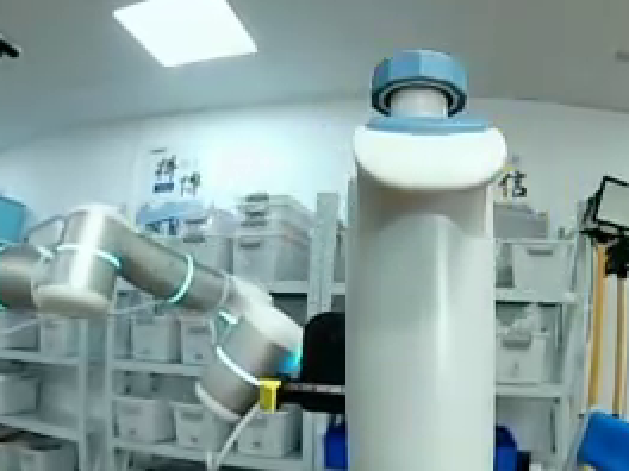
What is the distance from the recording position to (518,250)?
6.943 ft

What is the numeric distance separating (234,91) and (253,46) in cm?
59.2

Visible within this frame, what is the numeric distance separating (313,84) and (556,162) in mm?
1518

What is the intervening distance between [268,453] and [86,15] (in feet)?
7.96

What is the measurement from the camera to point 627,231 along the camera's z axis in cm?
183.4

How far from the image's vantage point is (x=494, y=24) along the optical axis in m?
2.20

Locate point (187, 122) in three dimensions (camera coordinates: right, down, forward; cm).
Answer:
(-89.7, -80.4, 337.5)

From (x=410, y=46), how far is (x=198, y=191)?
1567 millimetres

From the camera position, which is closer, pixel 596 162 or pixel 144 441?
pixel 144 441

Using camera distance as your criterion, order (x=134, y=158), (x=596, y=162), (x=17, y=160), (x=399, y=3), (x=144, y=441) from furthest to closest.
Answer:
1. (x=17, y=160)
2. (x=134, y=158)
3. (x=596, y=162)
4. (x=144, y=441)
5. (x=399, y=3)

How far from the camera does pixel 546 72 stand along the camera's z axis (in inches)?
97.85

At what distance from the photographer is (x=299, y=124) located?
3.14 meters

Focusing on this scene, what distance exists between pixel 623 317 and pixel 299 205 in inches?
66.59

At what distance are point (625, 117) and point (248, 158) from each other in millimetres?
2355

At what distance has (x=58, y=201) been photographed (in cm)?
353.5

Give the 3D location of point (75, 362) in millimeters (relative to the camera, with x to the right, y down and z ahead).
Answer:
(-1362, 618, 2520)

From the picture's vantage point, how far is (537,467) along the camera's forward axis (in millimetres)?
1926

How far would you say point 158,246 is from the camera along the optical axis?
93.0 cm

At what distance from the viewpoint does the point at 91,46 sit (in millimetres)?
2586

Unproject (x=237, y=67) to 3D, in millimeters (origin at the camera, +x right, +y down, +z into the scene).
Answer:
(-488, -1008, 2876)

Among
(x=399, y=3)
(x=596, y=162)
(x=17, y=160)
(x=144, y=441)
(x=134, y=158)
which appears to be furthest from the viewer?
(x=17, y=160)

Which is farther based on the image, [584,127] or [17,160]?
[17,160]

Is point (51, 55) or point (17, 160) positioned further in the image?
point (17, 160)
